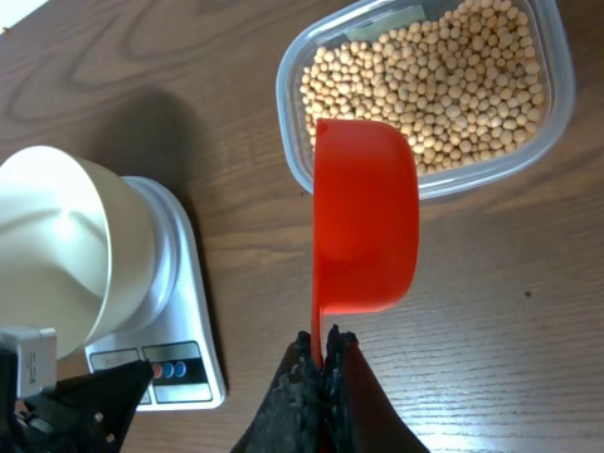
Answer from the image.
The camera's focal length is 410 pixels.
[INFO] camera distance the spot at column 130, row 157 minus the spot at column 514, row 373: 0.149 meters
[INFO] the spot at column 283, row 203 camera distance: 0.340 meters
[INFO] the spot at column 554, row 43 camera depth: 0.196 meters
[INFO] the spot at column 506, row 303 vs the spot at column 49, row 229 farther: the spot at column 49, row 229
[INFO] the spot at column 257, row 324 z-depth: 0.351 meters
